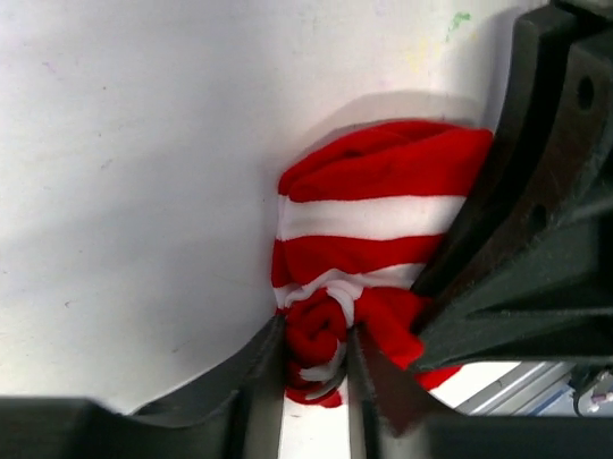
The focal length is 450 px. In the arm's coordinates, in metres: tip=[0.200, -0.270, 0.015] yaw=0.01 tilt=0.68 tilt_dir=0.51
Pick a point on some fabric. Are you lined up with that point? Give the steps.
Fabric: at (368, 206)
Going straight down, the gripper lands at: (317, 327)
Error right in the image ≈ 0.025 m
Error up in the image ≈ 0.036 m
Image right, in the arm's axes = (cos(yaw), sin(yaw)) = (cos(0.01), sin(0.01)) = (1.000, 0.010)
Image up, in the arm's axes = (-sin(yaw), cos(yaw)) = (-0.010, 1.000)
Move = error right · image right + error up · image up = 0.025 · (1.000, 0.010) + 0.036 · (-0.010, 1.000) = (0.025, 0.036) m
Goal = tip + move = (0.200, -0.270) + (0.025, 0.036) = (0.225, -0.234) m
Length of the move = √(0.025² + 0.036²) = 0.044 m
Lined up (within 0.02 m)? 0.044 ≥ 0.02, so no
